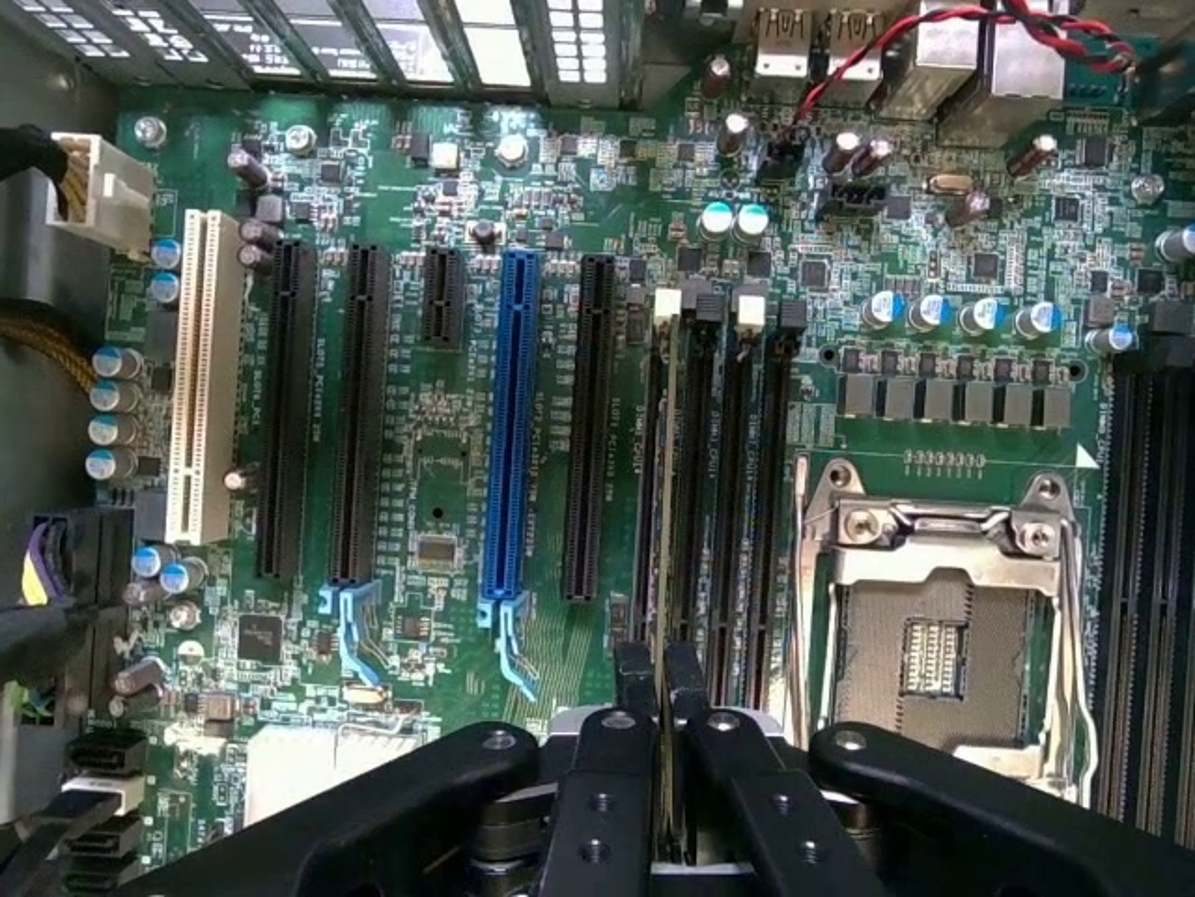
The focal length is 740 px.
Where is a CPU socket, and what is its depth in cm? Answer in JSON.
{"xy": [932, 634], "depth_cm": 19.4}
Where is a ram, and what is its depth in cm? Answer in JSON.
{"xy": [658, 488], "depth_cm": 19.5}
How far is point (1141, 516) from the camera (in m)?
0.193
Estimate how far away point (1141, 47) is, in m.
0.185
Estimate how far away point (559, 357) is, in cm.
19.8
